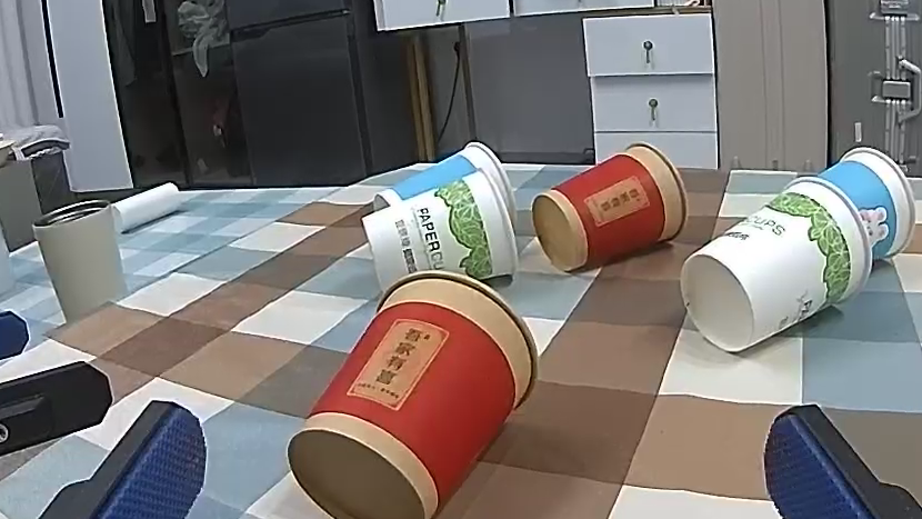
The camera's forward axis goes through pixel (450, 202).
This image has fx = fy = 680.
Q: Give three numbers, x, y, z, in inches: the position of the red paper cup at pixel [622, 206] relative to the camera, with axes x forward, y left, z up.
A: (17.6, -3.6, 0.4)
